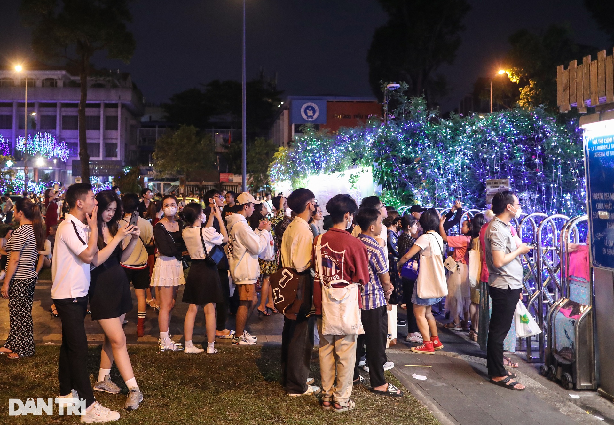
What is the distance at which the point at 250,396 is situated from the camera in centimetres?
477

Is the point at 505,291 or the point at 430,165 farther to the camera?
the point at 430,165

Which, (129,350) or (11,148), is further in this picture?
(11,148)

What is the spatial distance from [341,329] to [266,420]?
3.18 feet

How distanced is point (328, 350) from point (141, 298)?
3.39 meters

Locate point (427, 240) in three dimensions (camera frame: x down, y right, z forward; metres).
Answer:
(0.34, 1.44, 6.14)

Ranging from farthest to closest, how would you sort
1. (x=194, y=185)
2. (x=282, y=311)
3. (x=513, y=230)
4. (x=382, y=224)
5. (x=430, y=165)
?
(x=194, y=185) > (x=430, y=165) > (x=382, y=224) > (x=513, y=230) > (x=282, y=311)

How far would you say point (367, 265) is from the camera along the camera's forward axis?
441cm

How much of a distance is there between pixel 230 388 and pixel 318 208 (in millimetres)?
1968

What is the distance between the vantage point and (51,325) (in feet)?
24.3

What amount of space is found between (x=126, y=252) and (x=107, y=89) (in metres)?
61.9

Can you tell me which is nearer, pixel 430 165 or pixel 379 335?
pixel 379 335

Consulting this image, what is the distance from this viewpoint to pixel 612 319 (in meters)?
4.82

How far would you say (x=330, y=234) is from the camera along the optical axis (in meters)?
4.38

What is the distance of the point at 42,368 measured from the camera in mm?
5398

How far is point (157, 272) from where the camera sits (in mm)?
6105

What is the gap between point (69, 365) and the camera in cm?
416

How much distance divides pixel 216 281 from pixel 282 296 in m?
1.61

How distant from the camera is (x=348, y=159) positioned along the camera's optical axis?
1720 cm

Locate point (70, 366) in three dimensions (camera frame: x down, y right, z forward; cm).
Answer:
(125, -192, 414)

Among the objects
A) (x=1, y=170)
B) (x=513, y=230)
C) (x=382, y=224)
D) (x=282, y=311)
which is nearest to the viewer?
(x=282, y=311)

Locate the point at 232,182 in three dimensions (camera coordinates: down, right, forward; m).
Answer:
(-1.90, -4.65, 32.12)

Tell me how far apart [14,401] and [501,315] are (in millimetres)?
4598
